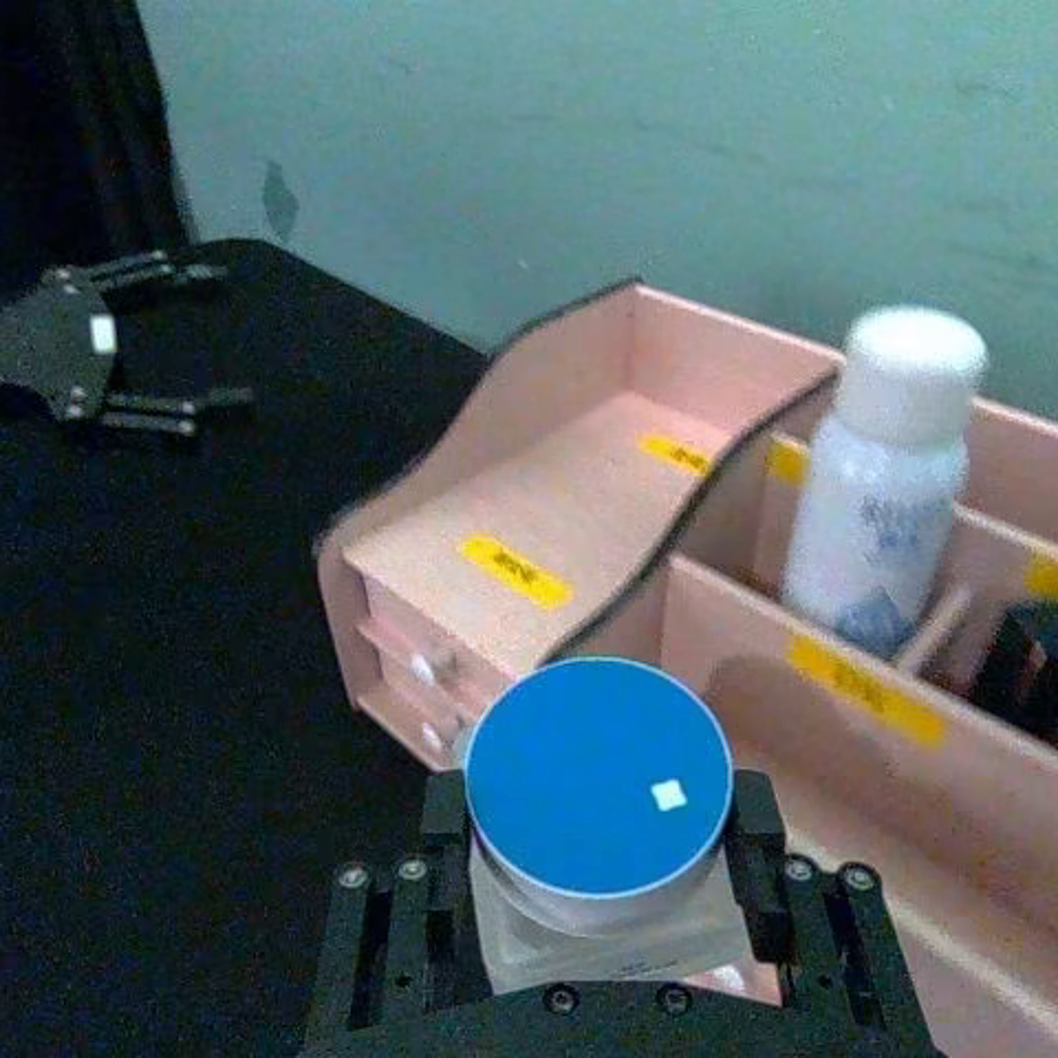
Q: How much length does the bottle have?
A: approx. 0.098 metres
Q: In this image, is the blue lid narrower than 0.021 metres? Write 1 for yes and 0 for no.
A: 0
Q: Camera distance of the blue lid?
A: approx. 0.148 metres
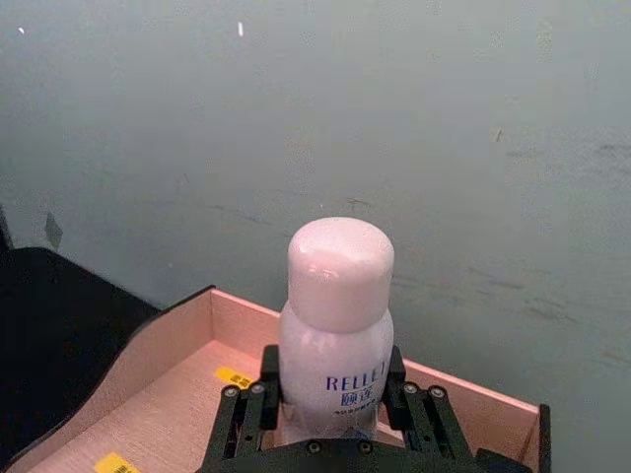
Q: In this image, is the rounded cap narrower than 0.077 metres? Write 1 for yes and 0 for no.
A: 1
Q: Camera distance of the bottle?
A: approx. 0.118 metres
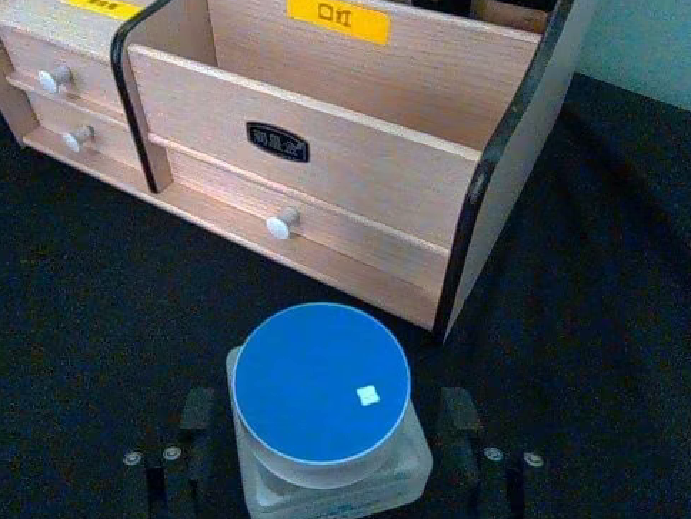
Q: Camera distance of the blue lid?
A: approx. 0.163 metres
